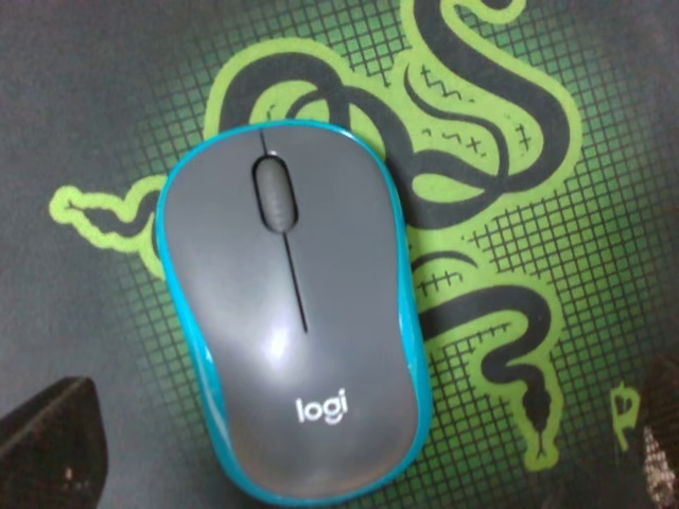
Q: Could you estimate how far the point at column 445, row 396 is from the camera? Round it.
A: 7 inches
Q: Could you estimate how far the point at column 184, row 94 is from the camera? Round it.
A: 7 inches
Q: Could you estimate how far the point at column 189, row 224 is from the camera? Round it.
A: 6 inches
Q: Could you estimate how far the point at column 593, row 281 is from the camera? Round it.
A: 7 inches
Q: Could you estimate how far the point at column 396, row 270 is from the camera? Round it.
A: 6 inches
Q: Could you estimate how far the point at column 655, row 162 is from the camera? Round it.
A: 7 inches
